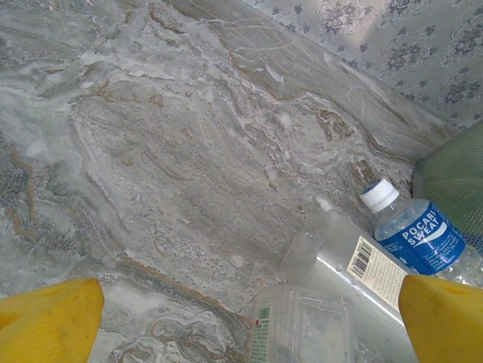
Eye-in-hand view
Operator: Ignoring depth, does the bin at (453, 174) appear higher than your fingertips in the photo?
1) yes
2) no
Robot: 1
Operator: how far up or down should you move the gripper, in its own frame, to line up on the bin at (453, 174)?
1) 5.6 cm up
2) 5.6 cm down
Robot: 2
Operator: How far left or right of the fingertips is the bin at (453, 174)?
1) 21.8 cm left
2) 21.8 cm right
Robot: 2
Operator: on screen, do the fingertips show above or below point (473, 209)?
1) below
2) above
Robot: 1
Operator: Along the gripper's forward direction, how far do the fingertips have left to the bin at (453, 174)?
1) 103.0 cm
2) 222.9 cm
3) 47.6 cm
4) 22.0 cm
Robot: 4
